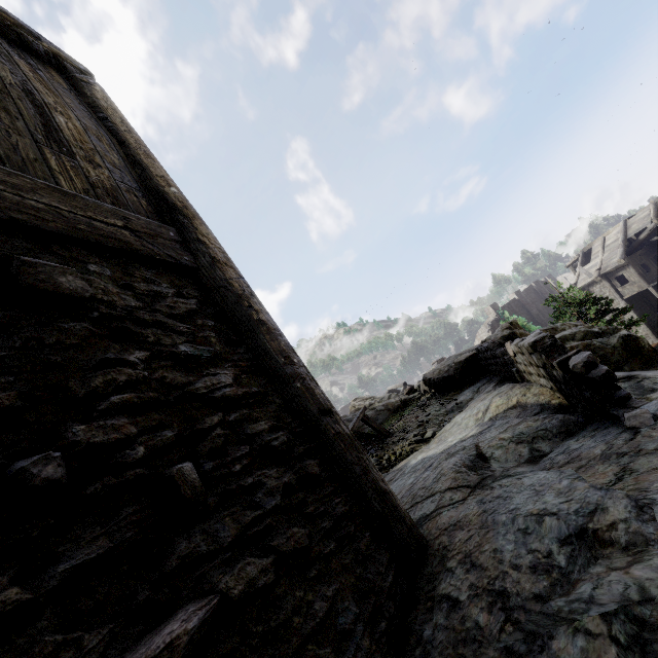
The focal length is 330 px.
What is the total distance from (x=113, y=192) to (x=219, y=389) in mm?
1674

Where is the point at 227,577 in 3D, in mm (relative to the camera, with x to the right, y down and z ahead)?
(-376, 921, 1221)

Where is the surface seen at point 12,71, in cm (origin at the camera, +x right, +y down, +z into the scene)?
(-221, -180, 230)

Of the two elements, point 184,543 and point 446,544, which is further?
point 446,544

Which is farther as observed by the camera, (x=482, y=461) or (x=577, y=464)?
(x=482, y=461)

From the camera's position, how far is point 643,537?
1.33 metres

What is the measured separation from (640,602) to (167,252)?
113 inches

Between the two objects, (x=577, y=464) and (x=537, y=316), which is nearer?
(x=577, y=464)

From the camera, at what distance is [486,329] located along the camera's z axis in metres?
42.7

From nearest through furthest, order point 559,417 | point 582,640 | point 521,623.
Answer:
point 582,640 → point 521,623 → point 559,417

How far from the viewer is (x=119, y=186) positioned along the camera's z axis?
2.45 m

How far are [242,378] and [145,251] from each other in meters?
1.03

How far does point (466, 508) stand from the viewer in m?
2.35

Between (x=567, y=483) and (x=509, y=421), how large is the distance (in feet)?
6.35

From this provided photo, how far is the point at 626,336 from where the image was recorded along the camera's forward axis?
25.3ft

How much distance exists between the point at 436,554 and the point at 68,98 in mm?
4421

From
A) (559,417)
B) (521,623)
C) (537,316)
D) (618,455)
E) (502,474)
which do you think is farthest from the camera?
(537,316)

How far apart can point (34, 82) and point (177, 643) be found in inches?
140

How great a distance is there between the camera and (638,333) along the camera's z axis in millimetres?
29719

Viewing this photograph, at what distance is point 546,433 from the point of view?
2.90 m

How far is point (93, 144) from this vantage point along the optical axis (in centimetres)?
251

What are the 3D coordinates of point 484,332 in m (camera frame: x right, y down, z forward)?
(22.25, 0.51, 47.00)

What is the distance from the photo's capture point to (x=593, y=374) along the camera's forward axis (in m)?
2.65
